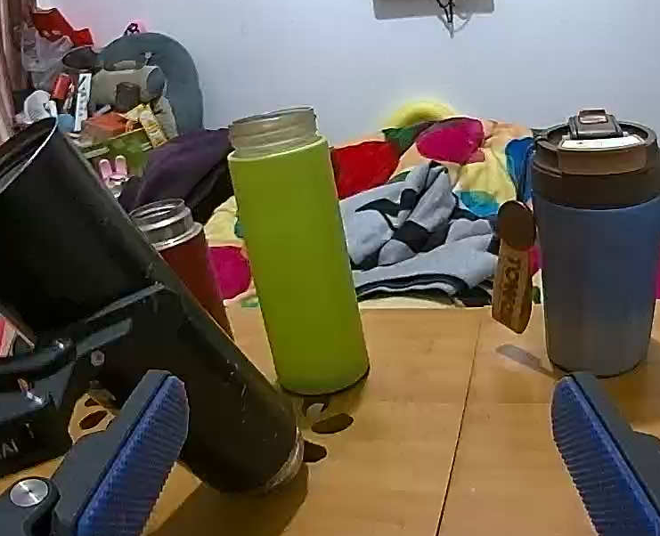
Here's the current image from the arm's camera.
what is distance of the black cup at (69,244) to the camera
160mm.
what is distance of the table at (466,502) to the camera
251mm.
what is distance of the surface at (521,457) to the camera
272mm.
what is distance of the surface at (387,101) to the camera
1923mm.
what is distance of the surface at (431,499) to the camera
258mm.
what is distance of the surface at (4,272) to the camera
152mm.
